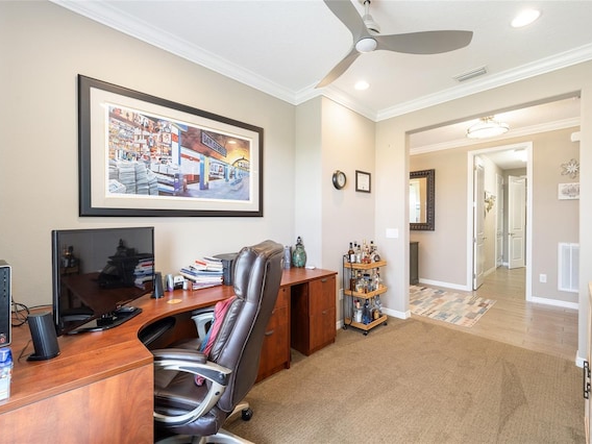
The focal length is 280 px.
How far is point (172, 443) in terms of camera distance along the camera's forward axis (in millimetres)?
1465

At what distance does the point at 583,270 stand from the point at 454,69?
2.11 m

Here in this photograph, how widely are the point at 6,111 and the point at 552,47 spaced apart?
3932mm

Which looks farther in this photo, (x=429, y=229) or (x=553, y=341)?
(x=429, y=229)

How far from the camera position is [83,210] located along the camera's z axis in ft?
6.19

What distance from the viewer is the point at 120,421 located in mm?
1049

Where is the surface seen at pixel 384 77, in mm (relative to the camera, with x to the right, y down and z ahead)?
(893, -1452, 2751)

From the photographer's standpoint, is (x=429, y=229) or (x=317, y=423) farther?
(x=429, y=229)

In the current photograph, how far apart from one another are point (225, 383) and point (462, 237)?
480 centimetres

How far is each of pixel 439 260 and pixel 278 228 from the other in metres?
3.53

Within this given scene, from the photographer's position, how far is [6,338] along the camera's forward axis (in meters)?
1.07

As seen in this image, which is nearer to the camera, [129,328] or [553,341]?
[129,328]

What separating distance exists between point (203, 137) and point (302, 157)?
3.73 ft

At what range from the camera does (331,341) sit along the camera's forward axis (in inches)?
110

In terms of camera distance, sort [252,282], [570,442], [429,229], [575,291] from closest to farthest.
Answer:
[252,282], [570,442], [575,291], [429,229]

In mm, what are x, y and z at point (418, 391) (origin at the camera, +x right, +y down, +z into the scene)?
(911, 1254, 2013)

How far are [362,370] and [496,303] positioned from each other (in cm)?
297

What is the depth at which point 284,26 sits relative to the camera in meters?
2.06

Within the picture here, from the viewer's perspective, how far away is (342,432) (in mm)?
1649

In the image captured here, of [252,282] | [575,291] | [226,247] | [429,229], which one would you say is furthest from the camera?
[429,229]

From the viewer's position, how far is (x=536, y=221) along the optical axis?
4091 mm

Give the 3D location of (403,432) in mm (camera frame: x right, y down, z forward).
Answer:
(651, 1261, 1635)

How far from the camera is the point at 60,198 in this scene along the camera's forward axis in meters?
1.82
